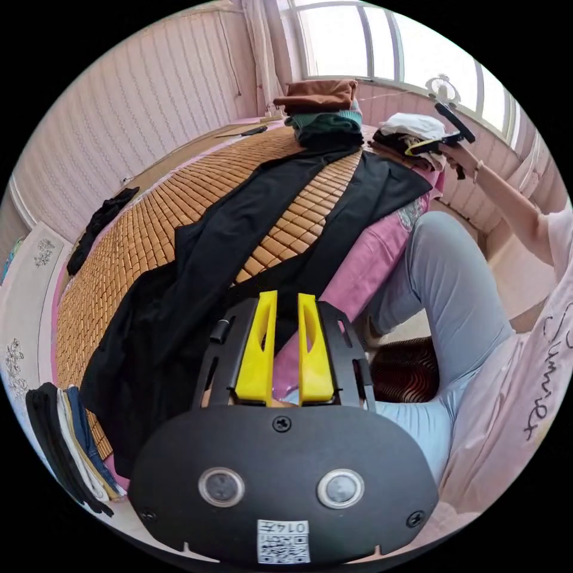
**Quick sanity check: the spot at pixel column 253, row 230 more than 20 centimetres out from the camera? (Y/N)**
Y

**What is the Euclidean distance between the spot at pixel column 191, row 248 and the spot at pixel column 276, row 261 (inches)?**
8.8 inches

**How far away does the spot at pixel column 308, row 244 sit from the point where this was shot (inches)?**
13.1 inches

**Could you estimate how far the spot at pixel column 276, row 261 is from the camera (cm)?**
32.4 centimetres

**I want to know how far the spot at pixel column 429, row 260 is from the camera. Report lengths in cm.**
36.2 centimetres

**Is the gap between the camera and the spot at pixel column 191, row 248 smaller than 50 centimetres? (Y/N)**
Y

